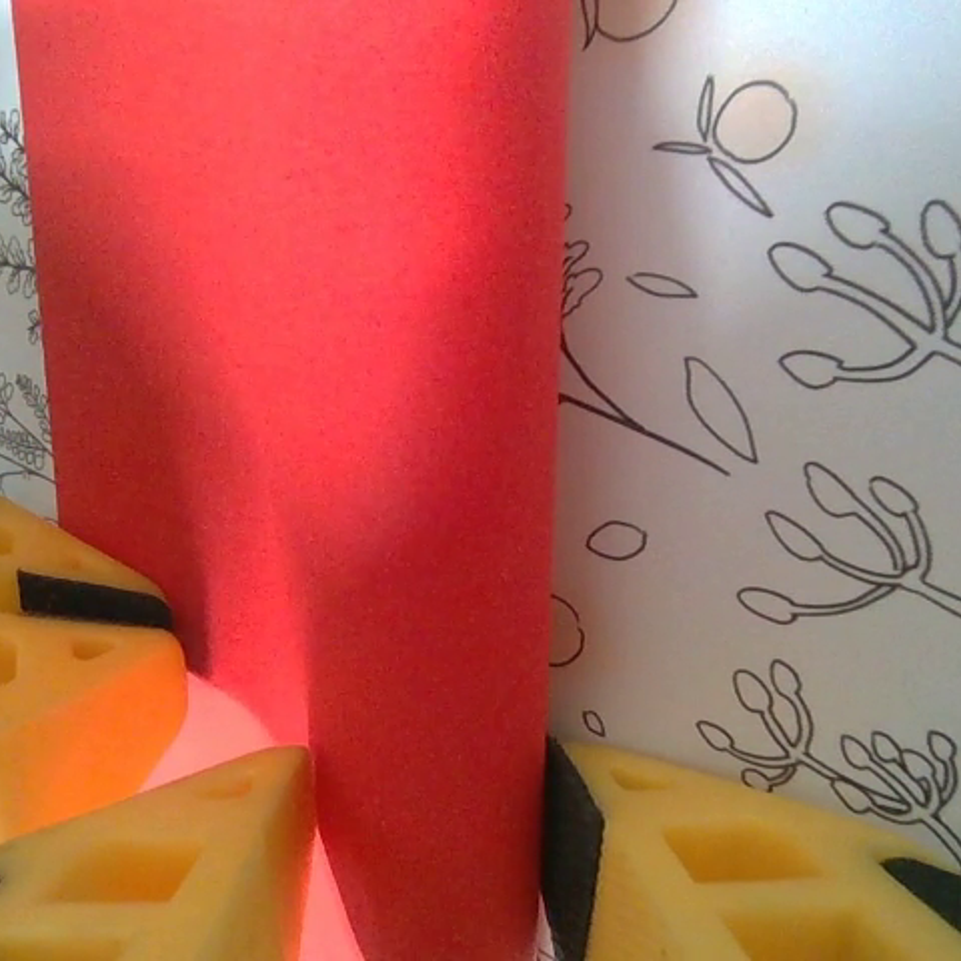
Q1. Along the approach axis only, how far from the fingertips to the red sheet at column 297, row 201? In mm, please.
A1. Around 23 mm.

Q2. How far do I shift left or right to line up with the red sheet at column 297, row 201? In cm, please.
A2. Left by 1.5 cm.

